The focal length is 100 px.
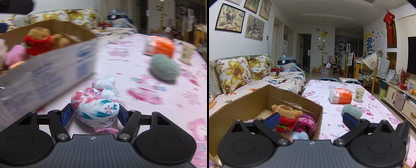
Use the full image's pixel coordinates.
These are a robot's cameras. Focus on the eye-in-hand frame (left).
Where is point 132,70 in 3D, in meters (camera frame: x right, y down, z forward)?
(0.069, -0.033, 0.243)

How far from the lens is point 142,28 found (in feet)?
13.34

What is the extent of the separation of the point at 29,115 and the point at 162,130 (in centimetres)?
10.4

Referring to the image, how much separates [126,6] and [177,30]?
79.12 inches

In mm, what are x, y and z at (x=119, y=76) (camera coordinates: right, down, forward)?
(32, -15, 217)

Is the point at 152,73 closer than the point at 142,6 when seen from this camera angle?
Yes

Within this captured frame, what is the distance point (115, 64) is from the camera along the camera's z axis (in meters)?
0.26

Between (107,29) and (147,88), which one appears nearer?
(147,88)

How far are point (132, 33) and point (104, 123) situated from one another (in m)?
1.39

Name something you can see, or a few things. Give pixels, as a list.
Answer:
- bear (40, 40)
- box (46, 70)
- floral cloth pouch (96, 104)
- teal ball (165, 71)

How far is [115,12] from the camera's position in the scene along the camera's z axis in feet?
5.25

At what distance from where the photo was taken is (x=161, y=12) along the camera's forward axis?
8.845ft

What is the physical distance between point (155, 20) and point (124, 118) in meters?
4.17

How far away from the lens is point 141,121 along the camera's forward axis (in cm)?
8.2

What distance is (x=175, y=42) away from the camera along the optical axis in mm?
594

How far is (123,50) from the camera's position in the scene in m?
0.36

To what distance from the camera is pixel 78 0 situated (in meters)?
1.27

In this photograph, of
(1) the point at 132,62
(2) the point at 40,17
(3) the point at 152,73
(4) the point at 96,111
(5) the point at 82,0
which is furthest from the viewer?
(5) the point at 82,0
